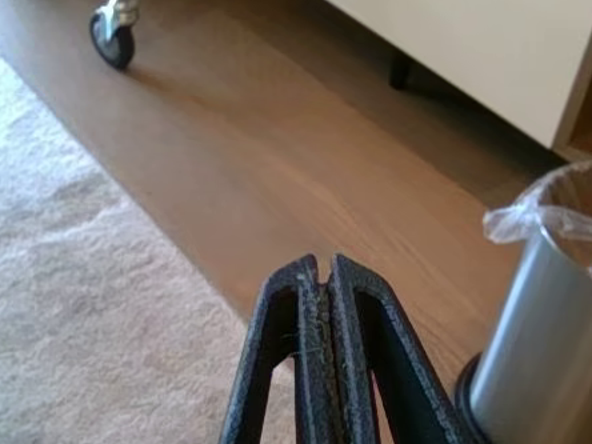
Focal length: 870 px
1. The point at (178, 38) and the point at (580, 83): which one is nearer to the camera?
a) the point at (580, 83)
b) the point at (178, 38)
a) the point at (580, 83)
2. What is the depth value of the point at (171, 36)?
a) 3.41 m
b) 1.63 m
b) 1.63 m
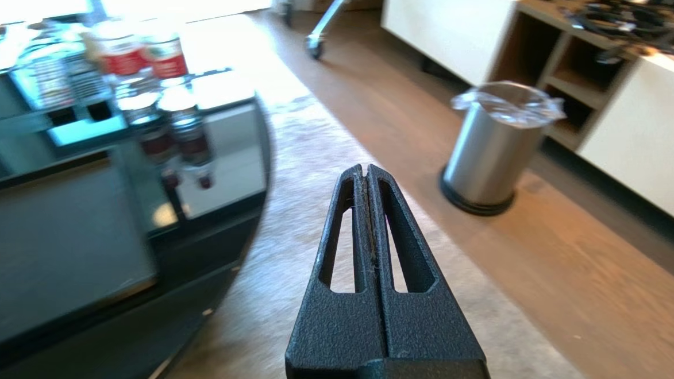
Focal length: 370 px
3. The point at (44, 211) and the point at (254, 269): which one is nearer to the camera?
a) the point at (254, 269)
b) the point at (44, 211)
b) the point at (44, 211)
4. What is the depth value of the point at (582, 135)?
a) 1.09 m
b) 2.14 m
c) 0.55 m
d) 0.28 m
a) 1.09 m
